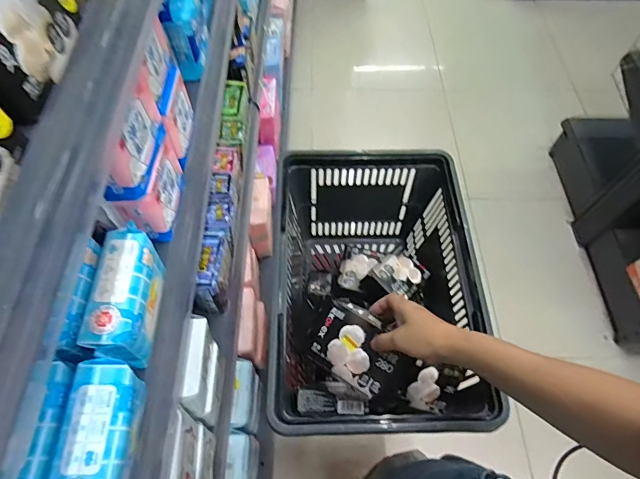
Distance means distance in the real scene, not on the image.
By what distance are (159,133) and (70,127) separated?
0.165 m

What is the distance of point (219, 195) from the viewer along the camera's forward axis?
2.526 feet

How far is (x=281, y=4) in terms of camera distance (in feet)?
4.810

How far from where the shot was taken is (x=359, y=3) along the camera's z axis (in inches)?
80.43

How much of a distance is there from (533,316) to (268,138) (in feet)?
3.324

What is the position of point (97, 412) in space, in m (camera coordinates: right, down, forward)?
(-0.175, 0.136, 0.321)

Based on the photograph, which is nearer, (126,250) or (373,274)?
(126,250)

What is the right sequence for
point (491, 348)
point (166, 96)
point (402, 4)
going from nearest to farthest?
point (491, 348) → point (166, 96) → point (402, 4)

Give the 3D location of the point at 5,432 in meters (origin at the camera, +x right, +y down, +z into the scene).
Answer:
(-0.157, 0.097, 0.204)

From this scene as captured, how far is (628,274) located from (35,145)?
1.380 meters

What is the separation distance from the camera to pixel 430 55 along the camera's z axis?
197.9cm

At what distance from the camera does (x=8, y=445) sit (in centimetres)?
20.5

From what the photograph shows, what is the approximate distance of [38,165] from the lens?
0.827 feet

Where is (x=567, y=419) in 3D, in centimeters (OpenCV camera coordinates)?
(22.5, 16.4, 37.3)

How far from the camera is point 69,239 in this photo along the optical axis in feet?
0.859

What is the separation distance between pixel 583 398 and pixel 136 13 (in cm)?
52.4

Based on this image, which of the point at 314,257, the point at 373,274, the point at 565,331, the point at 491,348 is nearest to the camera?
the point at 491,348

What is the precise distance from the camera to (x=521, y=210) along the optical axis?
146.0 centimetres

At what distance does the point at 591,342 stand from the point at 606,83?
97.7cm

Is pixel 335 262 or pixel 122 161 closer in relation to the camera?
pixel 122 161

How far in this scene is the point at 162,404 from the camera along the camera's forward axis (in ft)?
1.400

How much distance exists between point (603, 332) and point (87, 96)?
1424mm
